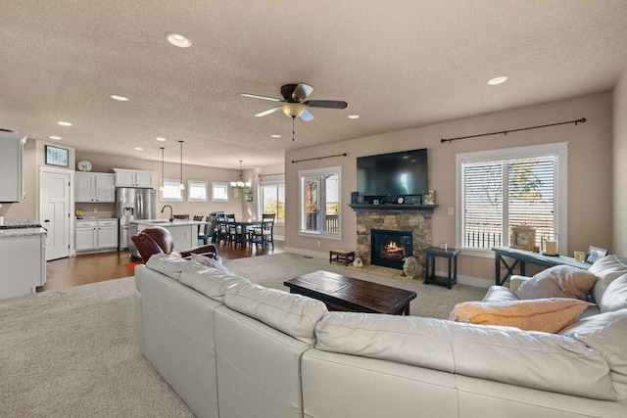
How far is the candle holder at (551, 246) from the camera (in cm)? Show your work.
Edge pixels: (552, 235), (552, 256)
Actual span ~ 27.0 cm
Apparent span = 256 - 235 = 21 px
Focal length ~ 280 px
Distance from the camera = focal length * actual span / apparent span = 280 * 27.0 / 21 = 360.0 cm
